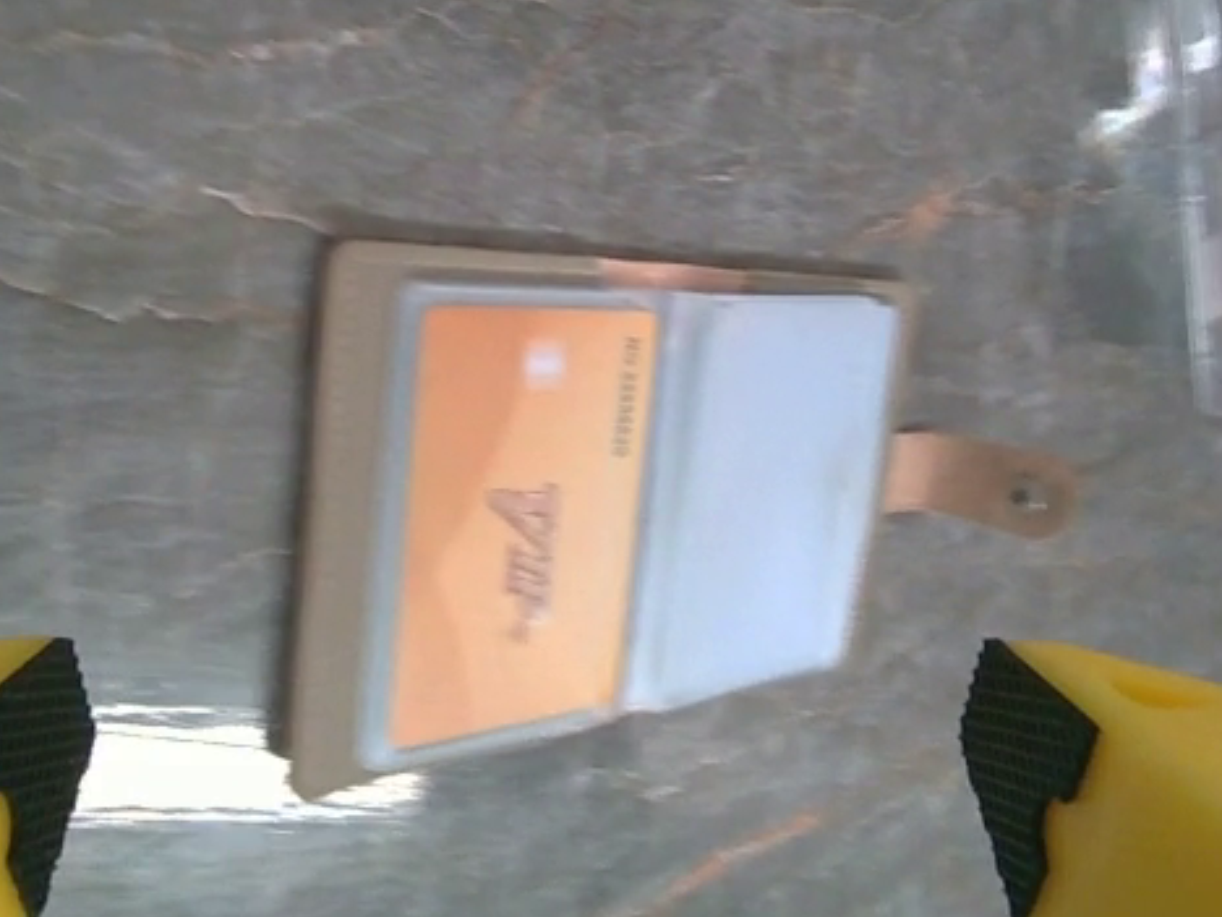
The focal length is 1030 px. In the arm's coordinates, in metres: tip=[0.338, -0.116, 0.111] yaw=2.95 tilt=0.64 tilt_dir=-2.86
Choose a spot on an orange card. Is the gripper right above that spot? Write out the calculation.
Orange card: at (513, 552)
Where the gripper would land: (205, 430)
Error right in the picture: about 0.055 m
Error up in the picture: about -0.032 m
Picture right, in the arm's axes = (cos(yaw), sin(yaw)) = (cos(2.95), sin(2.95)) = (-0.982, 0.190)
Picture up, in the arm's axes = (-sin(yaw), cos(yaw)) = (-0.190, -0.982)
Move = error right * picture right + error up * picture up = 0.055 * (-0.982, 0.190) + (-0.032) * (-0.190, -0.982) = (-0.048, 0.042) m
New position = tip + move = (0.338, -0.116) + (-0.048, 0.042) = (0.290, -0.074) m
Length of the move = sqrt((-0.048)^2 + 0.042^2) = 0.064 m
Lined up (within 0.02 m)? 0.064 >= 0.02, so no
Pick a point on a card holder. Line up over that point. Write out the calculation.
Card holder: at (604, 515)
Where the gripper would land: (205, 430)
Error right in the picture: about 0.078 m
Error up in the picture: about -0.029 m
Picture right, in the arm's axes = (cos(yaw), sin(yaw)) = (cos(2.95), sin(2.95)) = (-0.982, 0.190)
Picture up, in the arm's axes = (-sin(yaw), cos(yaw)) = (-0.190, -0.982)
Move = error right * picture right + error up * picture up = 0.078 * (-0.982, 0.190) + (-0.029) * (-0.190, -0.982) = (-0.071, 0.043) m
New position = tip + move = (0.338, -0.116) + (-0.071, 0.043) = (0.267, -0.073) m
Length of the move = sqrt((-0.071)^2 + 0.043^2) = 0.083 m
Lined up already (within 0.02 m)? 0.083 >= 0.02, so no
